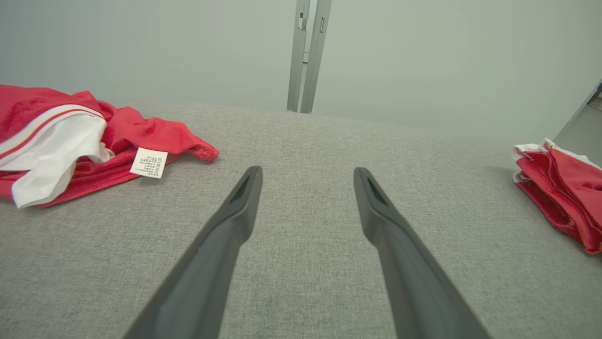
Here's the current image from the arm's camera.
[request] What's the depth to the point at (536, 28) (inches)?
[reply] 24.0 in.
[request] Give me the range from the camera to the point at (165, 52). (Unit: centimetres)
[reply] 60.0 cm.
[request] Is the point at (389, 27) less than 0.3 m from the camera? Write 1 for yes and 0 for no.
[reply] 0
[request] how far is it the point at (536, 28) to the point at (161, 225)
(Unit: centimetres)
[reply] 97.7 cm.
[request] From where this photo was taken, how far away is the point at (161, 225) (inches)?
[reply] 7.5 in.
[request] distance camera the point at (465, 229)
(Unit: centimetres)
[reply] 22.7 cm.
